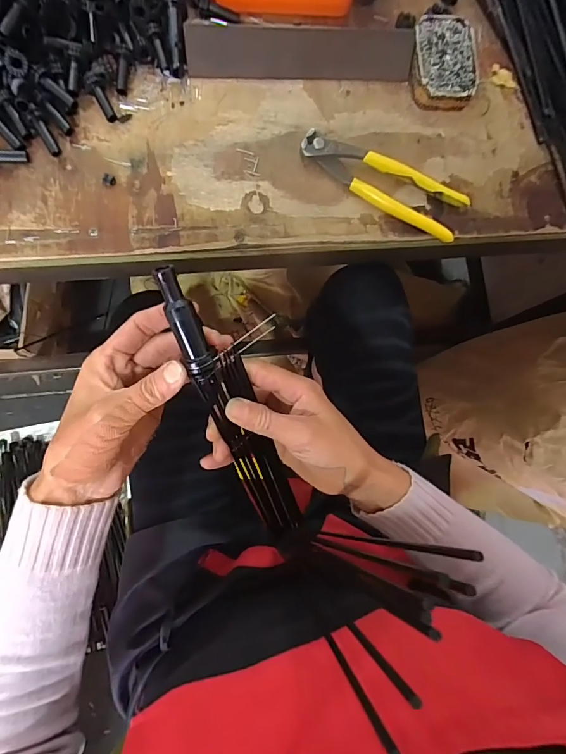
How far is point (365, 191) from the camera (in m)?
0.36
